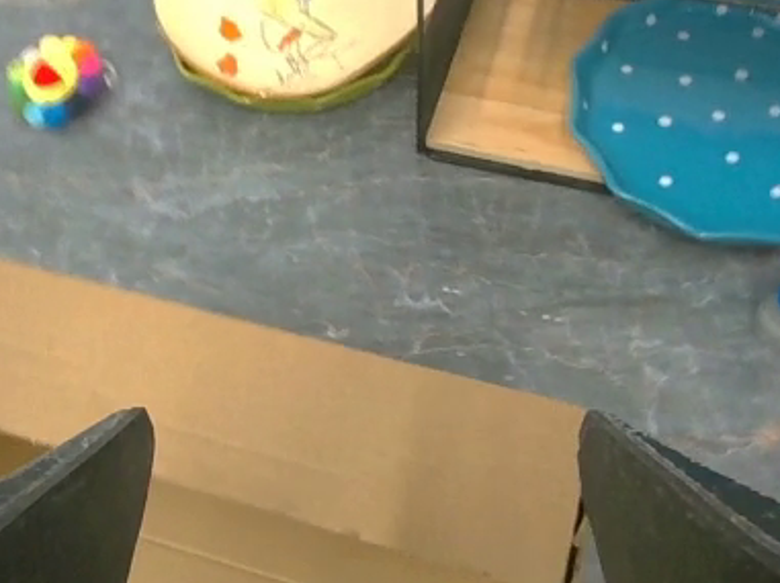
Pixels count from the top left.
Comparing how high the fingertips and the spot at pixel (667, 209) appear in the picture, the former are lower.
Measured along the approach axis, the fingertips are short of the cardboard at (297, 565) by 8.6cm.
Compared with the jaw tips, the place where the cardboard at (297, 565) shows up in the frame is lower.
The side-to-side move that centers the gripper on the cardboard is 3.5cm to the left.
